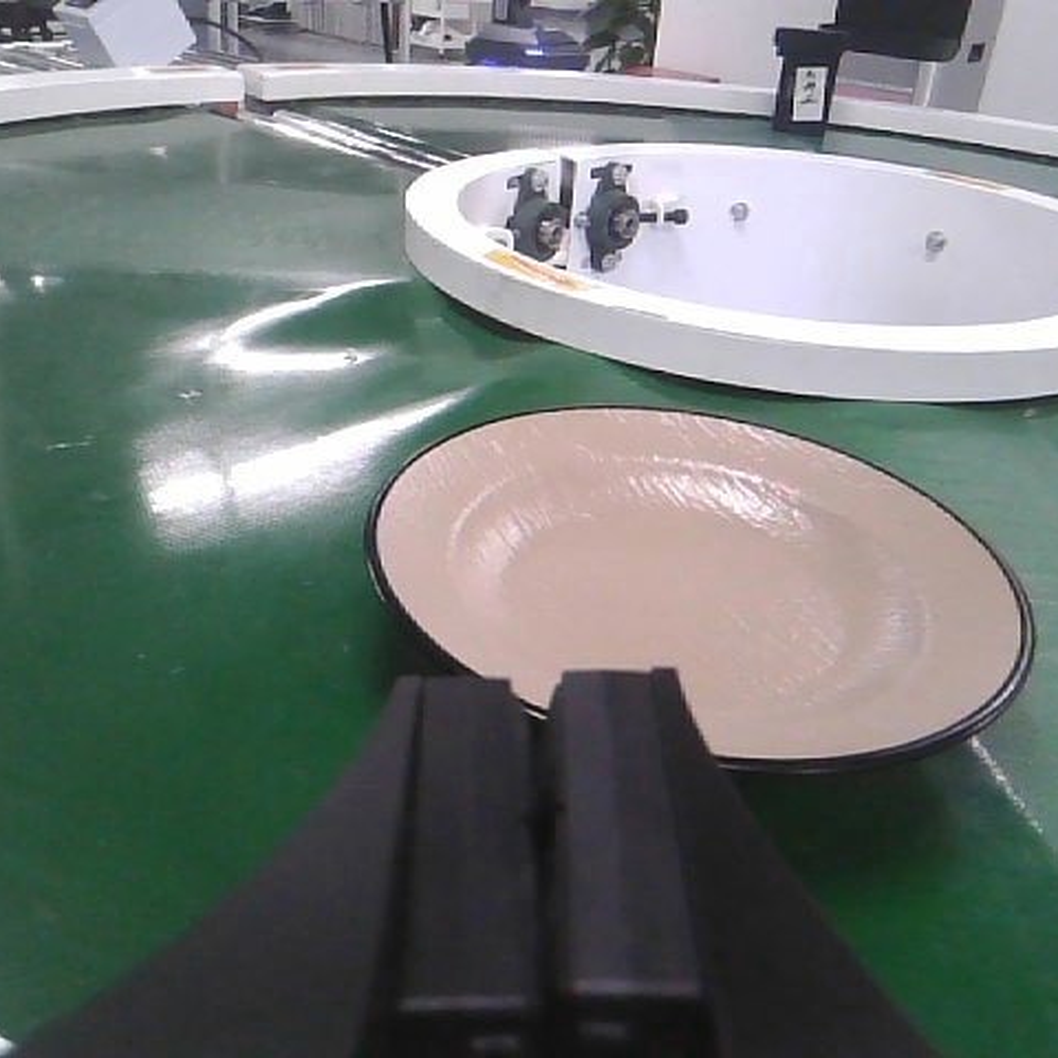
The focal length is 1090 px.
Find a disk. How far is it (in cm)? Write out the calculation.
Location: (702, 576)
Opposite edges: (387, 491), (1026, 676)
Apparent span = √((1026 - 387)² + (676 - 491)²) = 665 px
Actual span ≈ 22.4 cm
Distance = focal length × actual span / apparent span = 1090 × 22.4 / 665 = 36.7 cm
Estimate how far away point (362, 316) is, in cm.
67.3
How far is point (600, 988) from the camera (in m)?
0.074
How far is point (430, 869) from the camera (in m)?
0.088
